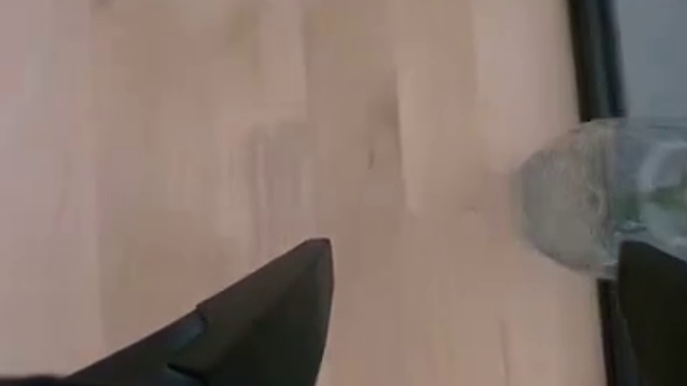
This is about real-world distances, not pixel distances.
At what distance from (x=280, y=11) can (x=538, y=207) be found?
161mm

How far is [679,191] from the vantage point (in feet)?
0.668

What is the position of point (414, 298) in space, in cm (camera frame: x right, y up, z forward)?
(3.7, -5.4, 29.1)

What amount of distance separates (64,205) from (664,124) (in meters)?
0.262

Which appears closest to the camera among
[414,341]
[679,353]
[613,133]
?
[679,353]

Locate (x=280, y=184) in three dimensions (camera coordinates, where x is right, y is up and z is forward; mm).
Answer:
(-29, 5, 280)

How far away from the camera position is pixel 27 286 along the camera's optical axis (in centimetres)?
25.6

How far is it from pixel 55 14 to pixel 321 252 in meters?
0.221

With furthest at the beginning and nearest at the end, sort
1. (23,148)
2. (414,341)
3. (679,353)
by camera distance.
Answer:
(414,341), (23,148), (679,353)

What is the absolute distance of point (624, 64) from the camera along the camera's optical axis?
12.08 inches

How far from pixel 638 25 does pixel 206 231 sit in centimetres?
139.8

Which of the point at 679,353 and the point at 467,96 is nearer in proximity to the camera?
the point at 679,353

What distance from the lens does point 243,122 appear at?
0.909ft

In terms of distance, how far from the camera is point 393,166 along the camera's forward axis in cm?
29.2

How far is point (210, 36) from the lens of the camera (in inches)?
10.85

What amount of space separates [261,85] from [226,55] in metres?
0.021

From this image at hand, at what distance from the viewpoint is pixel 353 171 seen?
28.7 cm

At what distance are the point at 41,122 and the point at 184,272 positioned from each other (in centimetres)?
8.7

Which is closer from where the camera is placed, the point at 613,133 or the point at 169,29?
the point at 613,133

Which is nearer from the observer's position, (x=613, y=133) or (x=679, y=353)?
(x=679, y=353)

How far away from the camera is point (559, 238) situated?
9.98 inches

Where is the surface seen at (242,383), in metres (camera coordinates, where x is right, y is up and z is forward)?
(-0.011, -0.022, 0.068)

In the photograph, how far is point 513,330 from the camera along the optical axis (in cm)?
30.1
